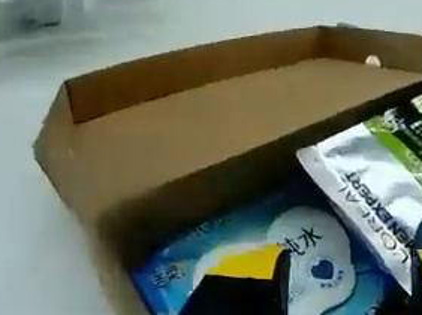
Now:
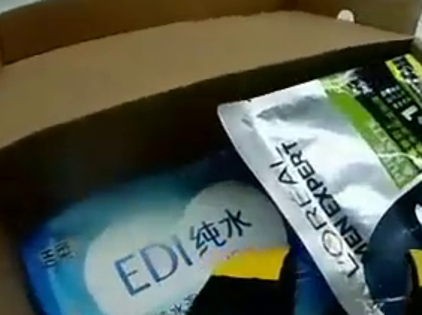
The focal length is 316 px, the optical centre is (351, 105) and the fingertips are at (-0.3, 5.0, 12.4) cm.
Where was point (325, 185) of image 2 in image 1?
[379, 201]
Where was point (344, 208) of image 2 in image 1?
[394, 216]
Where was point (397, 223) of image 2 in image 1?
out of view
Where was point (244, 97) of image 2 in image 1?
[310, 142]
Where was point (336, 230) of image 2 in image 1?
[390, 231]
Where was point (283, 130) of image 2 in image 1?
[344, 164]
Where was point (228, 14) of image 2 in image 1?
[267, 67]
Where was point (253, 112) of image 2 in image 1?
[321, 153]
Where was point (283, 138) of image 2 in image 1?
[345, 169]
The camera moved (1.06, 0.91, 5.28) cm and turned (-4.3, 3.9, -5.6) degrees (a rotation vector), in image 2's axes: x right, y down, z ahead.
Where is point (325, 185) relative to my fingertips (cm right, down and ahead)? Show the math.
Same point in image 1: (379, 201)
Lens distortion: too large to triangulate
Depth by eye ≈ 13.6 cm
Right of the camera ≈ -1.1 cm
Down from the camera ≈ 3.6 cm
Offset = (right, down, depth) - fingertips = (-1.1, 3.6, 13.6) - (-0.3, 5.0, 12.4) = (-0.8, -1.4, 1.2) cm
Is that point where the fingertips would close? maybe
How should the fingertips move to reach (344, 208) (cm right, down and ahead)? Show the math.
Same point in image 1: (394, 216)
Lens distortion: too large to triangulate
Depth by eye ≈ 13.4 cm
Right of the camera = (x - centre x) × depth / focal length = (344 - 351) × 13.4 / 316 = -0.3 cm
Down from the camera = (y - centre y) × depth / focal length = (208 - 105) × 13.4 / 316 = 4.4 cm
Offset = (right, down, depth) - fingertips = (-0.3, 4.4, 13.4) - (-0.3, 5.0, 12.4) = (0.0, -0.6, 1.0) cm
Is that point where the fingertips would close? maybe
